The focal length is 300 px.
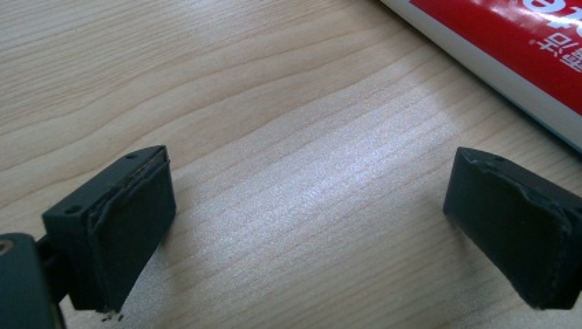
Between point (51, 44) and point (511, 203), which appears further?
point (51, 44)

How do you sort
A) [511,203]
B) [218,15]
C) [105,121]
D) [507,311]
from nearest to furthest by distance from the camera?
1. [511,203]
2. [507,311]
3. [105,121]
4. [218,15]

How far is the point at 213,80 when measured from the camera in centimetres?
12.1

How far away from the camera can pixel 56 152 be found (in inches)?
4.20

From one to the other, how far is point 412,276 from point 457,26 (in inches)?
3.61

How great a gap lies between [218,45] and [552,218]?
0.407 feet

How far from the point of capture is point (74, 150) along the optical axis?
0.11 metres

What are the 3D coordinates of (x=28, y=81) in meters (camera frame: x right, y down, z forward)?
(-0.105, -0.033, 0.118)

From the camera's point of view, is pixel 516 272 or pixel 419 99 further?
pixel 419 99

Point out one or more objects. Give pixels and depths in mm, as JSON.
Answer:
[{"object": "tube", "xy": [508, 48], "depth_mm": 102}]

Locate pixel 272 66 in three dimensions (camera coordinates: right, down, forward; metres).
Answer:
(-0.008, -0.041, 0.124)

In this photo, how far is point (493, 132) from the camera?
11.5cm

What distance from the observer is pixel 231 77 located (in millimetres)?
121

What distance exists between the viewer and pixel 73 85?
0.12m

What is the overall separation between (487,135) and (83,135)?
0.15m

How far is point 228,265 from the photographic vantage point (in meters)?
0.09

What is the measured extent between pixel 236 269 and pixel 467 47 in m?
0.12

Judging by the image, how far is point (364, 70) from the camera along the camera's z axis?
0.12 meters
